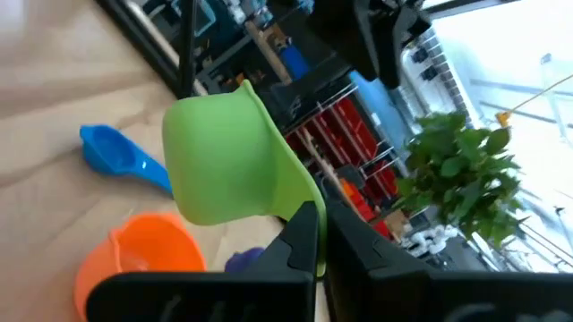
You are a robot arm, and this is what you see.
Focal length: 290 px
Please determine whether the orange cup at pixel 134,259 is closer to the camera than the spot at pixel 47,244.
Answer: Nope.
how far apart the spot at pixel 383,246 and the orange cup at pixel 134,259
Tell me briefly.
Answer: Straight-line distance, the spot at pixel 383,246 to the orange cup at pixel 134,259: 23.3 cm.
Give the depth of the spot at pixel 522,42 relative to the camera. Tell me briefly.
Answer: Relative to the camera, the spot at pixel 522,42 sits at a depth of 274.3 cm.
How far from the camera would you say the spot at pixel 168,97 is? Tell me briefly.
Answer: Looking through the camera, the spot at pixel 168,97 is about 49.5 cm away.
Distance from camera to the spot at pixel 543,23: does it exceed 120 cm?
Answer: Yep.
